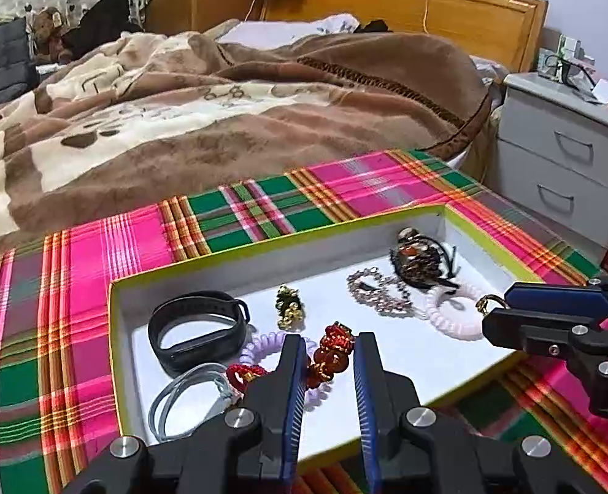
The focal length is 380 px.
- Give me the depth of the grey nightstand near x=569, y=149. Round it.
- Around 71 cm.
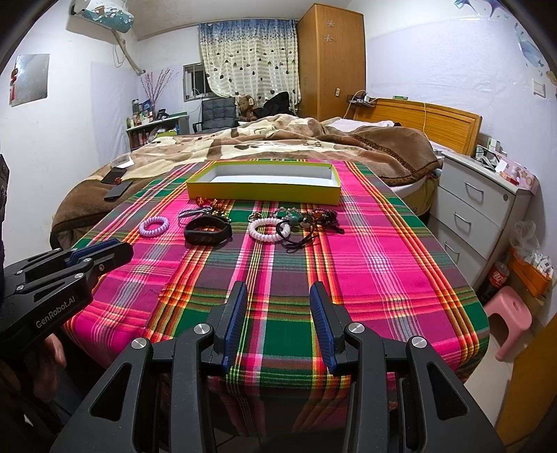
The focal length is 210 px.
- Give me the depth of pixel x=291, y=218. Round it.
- Around 29 cm.
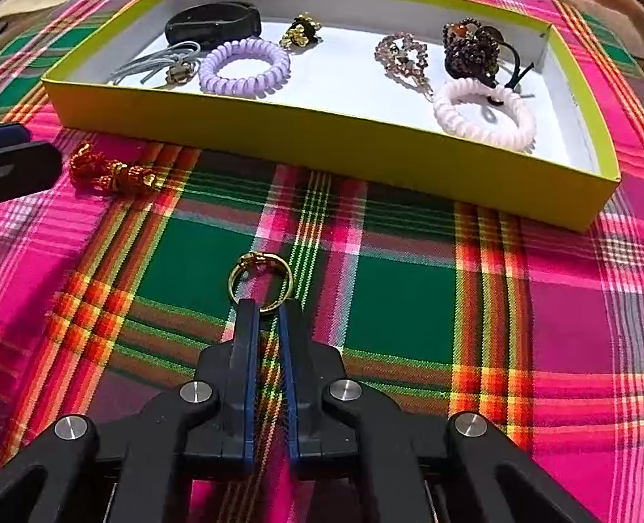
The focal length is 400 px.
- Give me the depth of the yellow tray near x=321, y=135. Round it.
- Around 15 cm.
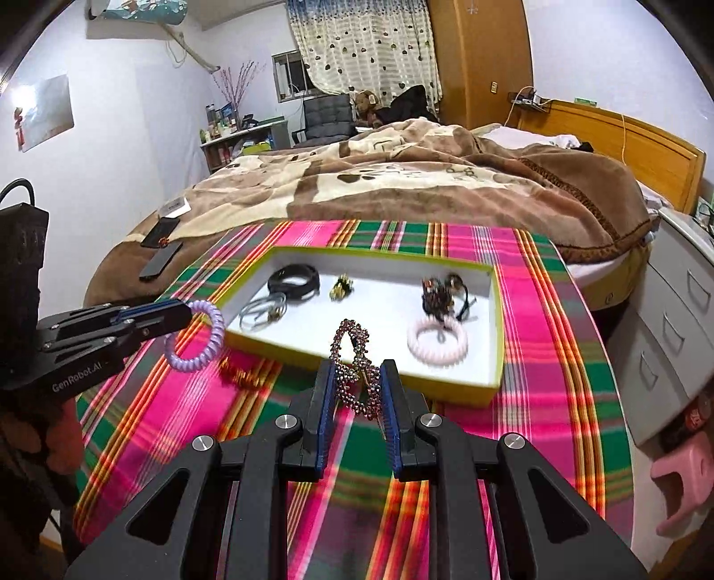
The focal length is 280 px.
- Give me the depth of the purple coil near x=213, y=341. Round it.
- Around 16 cm.
